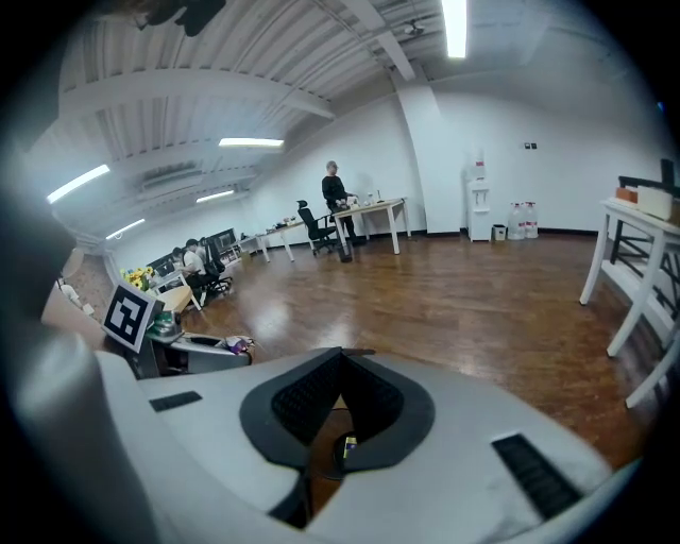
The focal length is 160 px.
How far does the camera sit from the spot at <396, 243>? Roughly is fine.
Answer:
approximately 211 cm
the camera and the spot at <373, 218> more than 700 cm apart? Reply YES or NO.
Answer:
NO
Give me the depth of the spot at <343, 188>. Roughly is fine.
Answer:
approximately 272 cm
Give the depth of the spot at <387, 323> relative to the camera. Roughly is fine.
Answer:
approximately 107 cm
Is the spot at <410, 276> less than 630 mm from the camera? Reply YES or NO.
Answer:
NO
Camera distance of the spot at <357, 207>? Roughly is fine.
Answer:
approximately 227 cm
